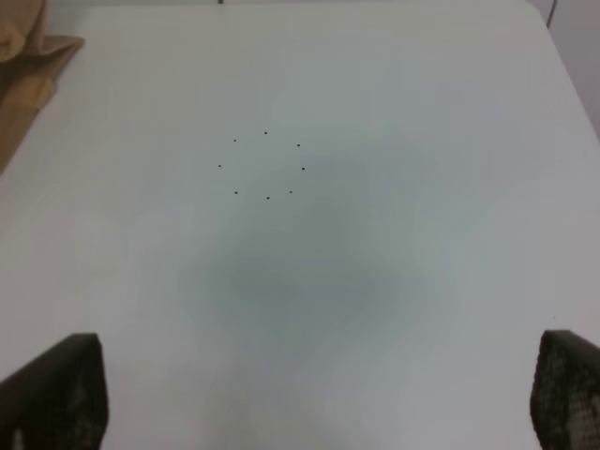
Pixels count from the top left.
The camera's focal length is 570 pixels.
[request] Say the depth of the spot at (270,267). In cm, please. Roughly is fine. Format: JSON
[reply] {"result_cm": 46}
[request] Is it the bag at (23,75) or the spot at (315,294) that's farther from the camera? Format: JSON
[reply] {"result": "bag at (23,75)"}
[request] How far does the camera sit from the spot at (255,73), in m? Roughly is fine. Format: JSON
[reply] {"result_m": 0.62}
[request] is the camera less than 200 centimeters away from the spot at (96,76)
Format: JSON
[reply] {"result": true}
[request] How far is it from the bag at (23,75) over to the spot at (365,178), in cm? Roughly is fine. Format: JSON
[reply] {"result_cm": 37}
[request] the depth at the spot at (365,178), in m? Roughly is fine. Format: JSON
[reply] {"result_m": 0.52}
